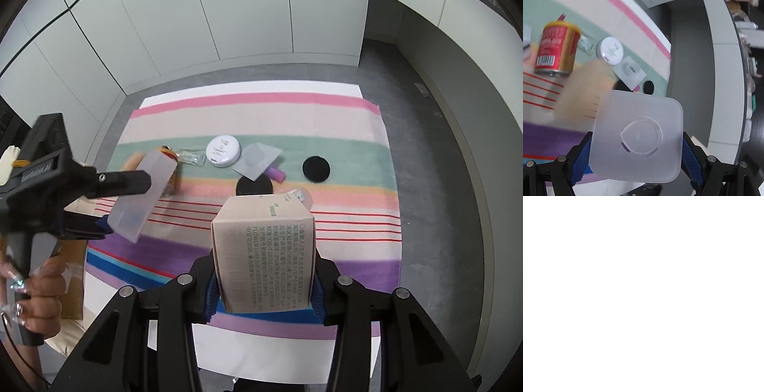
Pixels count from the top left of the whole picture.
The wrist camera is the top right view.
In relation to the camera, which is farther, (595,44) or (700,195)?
(595,44)

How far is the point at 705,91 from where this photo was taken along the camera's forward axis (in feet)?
4.128

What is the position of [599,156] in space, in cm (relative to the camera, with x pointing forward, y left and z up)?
(9.1, 3.7, -5.0)

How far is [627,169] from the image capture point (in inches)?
3.55

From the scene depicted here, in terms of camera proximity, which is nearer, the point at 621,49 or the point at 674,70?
the point at 621,49

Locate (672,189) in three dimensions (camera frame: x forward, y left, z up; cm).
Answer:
(107.0, -34.7, -102.5)

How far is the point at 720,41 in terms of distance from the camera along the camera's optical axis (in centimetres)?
65.1

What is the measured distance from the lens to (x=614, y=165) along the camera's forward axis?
0.090 metres

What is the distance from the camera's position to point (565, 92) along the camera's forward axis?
0.533 ft

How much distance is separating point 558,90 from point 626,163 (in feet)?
0.482

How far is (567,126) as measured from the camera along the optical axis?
16.9cm

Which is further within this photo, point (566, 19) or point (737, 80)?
point (737, 80)

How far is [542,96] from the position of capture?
0.132 m

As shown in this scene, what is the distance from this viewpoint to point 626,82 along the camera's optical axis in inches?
10.14

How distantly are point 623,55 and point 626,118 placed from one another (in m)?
0.195

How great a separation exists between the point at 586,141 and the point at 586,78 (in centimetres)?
13.5

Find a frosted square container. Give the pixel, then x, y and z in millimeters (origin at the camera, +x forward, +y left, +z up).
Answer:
(637, 138), at (100, 5, -34)

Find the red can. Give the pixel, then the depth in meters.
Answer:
(557, 50), 0.108 meters

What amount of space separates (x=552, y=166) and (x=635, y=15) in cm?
35.6
